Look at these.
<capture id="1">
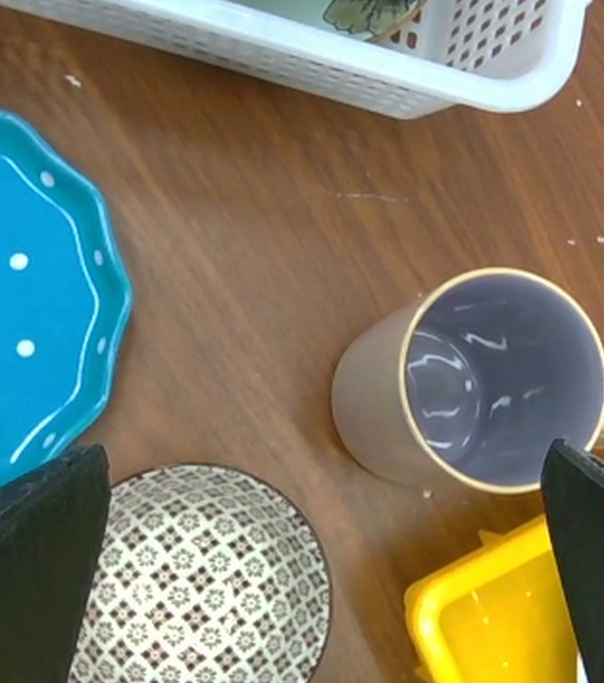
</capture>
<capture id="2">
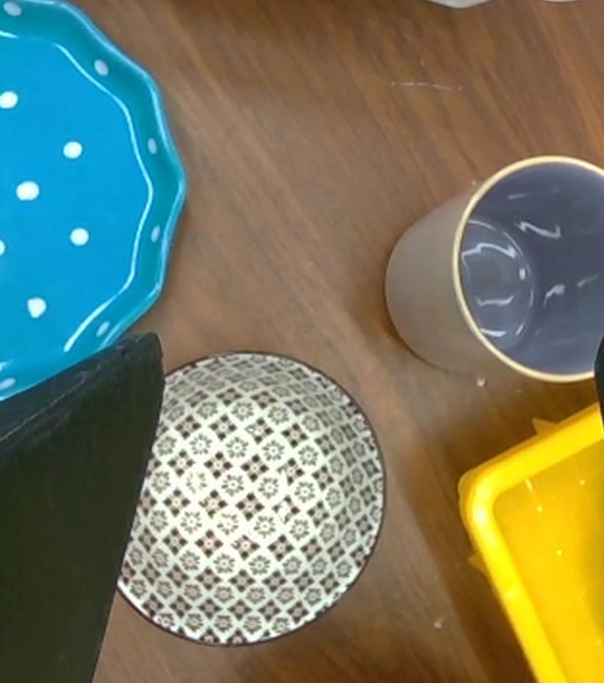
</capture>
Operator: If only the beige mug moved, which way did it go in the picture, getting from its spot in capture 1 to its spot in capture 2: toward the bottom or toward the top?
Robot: toward the top
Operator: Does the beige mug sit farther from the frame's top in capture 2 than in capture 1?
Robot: no
